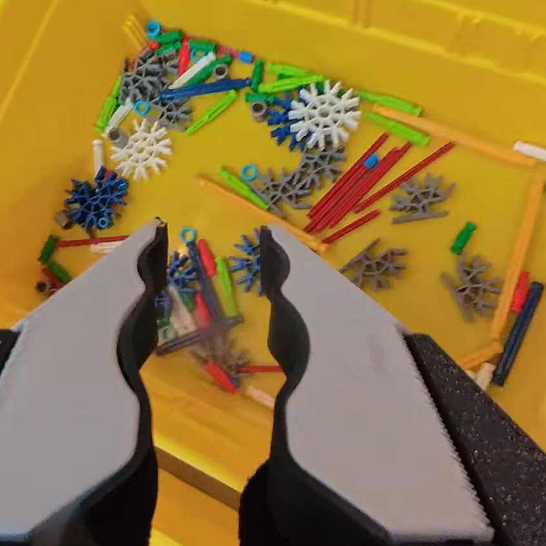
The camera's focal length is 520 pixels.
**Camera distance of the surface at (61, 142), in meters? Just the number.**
0.284

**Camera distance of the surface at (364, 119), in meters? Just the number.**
0.298

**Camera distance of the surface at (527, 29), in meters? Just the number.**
0.219

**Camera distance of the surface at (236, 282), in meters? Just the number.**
0.285

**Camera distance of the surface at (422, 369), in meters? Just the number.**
0.091

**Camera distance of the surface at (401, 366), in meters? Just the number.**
0.091

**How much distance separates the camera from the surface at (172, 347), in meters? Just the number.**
0.282

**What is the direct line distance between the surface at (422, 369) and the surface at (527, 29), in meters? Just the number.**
0.186

